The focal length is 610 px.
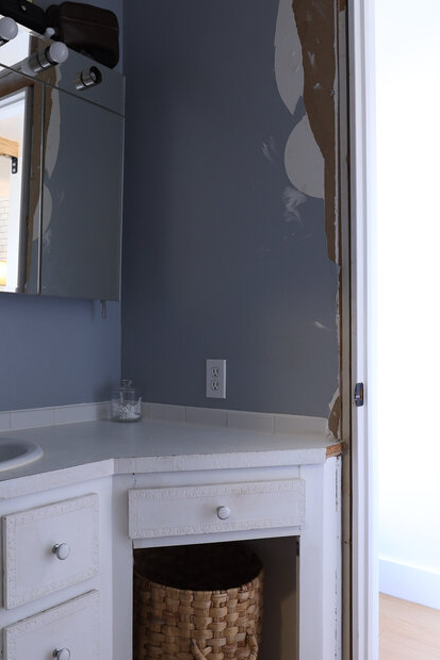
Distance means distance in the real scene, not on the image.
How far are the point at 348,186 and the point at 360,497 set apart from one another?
799 mm

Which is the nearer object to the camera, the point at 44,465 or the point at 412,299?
the point at 44,465

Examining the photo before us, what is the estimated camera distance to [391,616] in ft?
8.05

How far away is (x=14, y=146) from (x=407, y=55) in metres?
1.79

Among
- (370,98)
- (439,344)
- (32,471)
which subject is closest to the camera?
(32,471)

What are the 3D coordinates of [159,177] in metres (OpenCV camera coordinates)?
(-0.21, -0.51, 2.02)

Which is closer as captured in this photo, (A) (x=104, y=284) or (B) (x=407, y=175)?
(A) (x=104, y=284)

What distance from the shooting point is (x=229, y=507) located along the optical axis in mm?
1402

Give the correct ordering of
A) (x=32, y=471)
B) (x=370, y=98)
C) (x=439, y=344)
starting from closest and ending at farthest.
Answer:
(x=32, y=471)
(x=370, y=98)
(x=439, y=344)

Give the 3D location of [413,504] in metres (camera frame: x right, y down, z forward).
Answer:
(0.80, 0.73, 2.64)

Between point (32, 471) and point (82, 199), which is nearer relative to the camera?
point (32, 471)

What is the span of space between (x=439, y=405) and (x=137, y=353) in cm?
130

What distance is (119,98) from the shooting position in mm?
1954

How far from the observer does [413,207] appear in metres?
2.66

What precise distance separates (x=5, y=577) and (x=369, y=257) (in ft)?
3.74

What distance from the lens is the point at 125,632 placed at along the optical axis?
1.34 m

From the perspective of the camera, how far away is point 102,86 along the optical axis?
6.18ft

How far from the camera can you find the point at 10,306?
1.73 metres

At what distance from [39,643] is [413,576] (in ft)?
6.17

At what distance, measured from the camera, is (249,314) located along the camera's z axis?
1809 mm

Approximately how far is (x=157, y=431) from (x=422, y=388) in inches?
53.9

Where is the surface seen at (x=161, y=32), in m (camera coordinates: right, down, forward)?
(-0.20, -1.00, 2.05)

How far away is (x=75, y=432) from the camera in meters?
1.69
